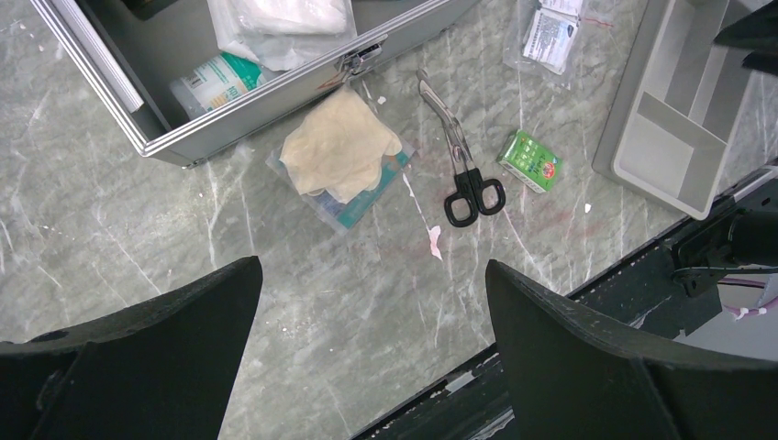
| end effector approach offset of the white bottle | 153 millimetres. |
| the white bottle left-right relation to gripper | Left. |
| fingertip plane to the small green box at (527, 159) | 194 millimetres. |
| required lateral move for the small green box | Right. |
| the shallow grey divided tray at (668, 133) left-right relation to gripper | Right. |
